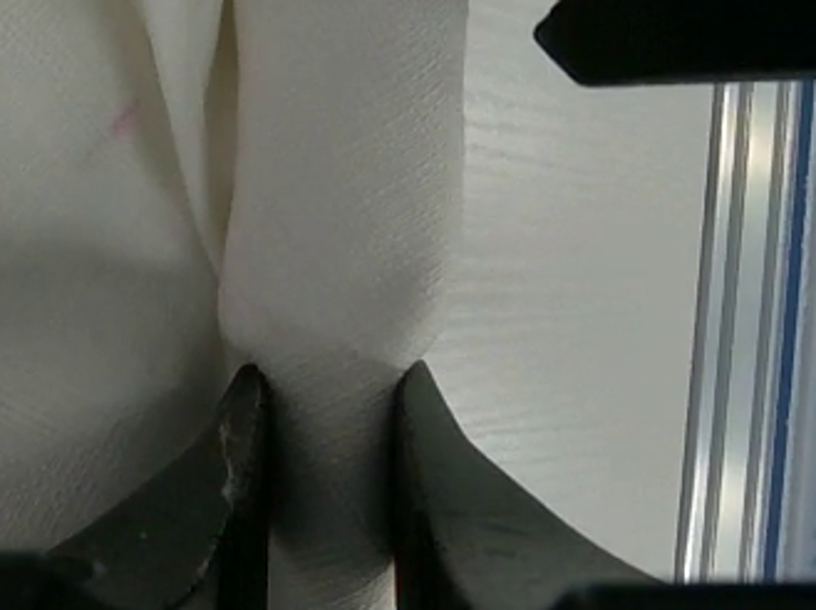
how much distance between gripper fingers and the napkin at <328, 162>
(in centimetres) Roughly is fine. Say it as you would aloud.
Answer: four centimetres
